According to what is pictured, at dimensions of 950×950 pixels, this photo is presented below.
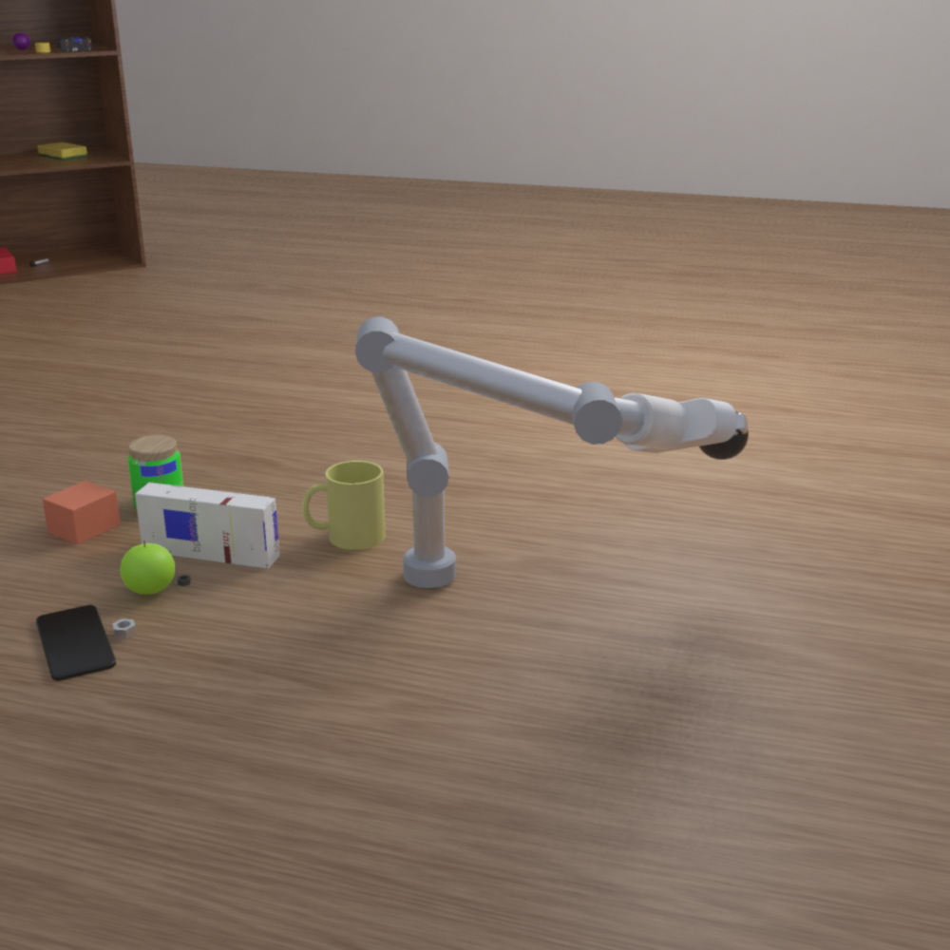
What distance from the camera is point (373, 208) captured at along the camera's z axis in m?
3.817

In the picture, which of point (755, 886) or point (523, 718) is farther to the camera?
point (523, 718)

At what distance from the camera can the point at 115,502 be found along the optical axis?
5.832 ft

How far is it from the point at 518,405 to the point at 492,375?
0.151 feet

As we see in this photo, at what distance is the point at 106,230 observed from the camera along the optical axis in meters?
3.343

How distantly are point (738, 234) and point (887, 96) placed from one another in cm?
73.3

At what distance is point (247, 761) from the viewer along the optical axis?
50.61 inches

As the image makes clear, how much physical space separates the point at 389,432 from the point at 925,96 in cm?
243.9

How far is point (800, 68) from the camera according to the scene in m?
3.762

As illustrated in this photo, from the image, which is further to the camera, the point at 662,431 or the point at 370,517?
the point at 370,517

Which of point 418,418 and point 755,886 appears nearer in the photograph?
point 755,886

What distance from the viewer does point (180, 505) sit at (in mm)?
1668

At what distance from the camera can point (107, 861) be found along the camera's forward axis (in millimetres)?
1149

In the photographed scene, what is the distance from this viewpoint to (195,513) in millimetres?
1666

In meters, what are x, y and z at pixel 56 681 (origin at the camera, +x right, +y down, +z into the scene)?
(-0.493, 0.243, 1.423)

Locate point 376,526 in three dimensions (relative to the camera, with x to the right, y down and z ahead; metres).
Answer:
(-0.140, 0.074, 1.723)

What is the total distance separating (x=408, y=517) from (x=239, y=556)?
0.888 ft
